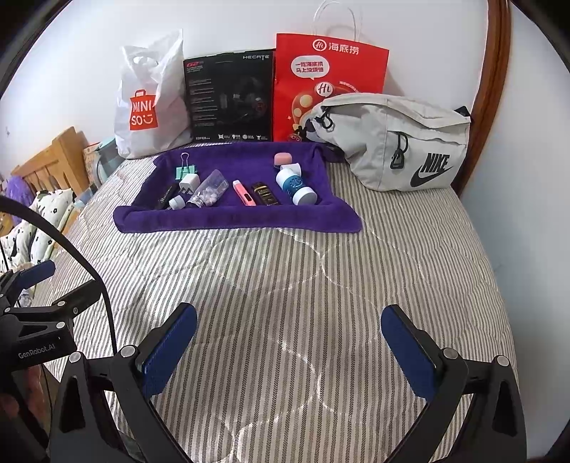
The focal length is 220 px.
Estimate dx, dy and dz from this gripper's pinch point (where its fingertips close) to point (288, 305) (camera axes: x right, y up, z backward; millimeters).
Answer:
(-2, -37, -117)

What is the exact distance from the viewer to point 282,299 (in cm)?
25.2

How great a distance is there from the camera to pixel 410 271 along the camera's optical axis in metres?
0.281

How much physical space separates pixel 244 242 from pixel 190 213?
0.295ft

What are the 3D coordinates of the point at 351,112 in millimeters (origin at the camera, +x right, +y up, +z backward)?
(109, 231, -329)

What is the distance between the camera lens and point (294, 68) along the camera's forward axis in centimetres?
33.4

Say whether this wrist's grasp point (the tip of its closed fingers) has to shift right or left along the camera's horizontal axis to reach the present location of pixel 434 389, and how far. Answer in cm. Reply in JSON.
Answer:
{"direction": "right", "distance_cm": 5.0}

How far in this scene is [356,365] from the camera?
0.661 ft

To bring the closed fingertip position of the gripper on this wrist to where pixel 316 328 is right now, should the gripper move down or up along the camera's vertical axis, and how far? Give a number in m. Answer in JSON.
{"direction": "down", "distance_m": 0.059}

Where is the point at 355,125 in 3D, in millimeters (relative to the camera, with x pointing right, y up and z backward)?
(117, 207, -339)

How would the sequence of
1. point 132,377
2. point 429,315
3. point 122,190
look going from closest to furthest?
point 132,377 → point 429,315 → point 122,190

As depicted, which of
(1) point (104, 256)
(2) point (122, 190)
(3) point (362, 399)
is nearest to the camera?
(3) point (362, 399)

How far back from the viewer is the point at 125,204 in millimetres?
358

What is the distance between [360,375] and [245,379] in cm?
12.0

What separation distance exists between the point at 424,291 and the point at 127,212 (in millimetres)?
464

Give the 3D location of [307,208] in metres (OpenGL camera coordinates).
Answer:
(0.024, 0.046, -0.297)

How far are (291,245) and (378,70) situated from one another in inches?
15.84

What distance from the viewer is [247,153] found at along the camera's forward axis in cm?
42.8

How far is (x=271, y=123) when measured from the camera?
1.486ft

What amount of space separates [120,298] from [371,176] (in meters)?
0.455

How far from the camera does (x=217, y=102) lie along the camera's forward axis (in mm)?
413

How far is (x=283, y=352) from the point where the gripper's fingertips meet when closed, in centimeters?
11.5

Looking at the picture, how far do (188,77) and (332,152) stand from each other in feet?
1.254

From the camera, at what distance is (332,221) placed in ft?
1.010

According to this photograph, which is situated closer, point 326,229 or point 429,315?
point 429,315

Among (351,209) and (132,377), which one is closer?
(132,377)

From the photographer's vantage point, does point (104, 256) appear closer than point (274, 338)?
No
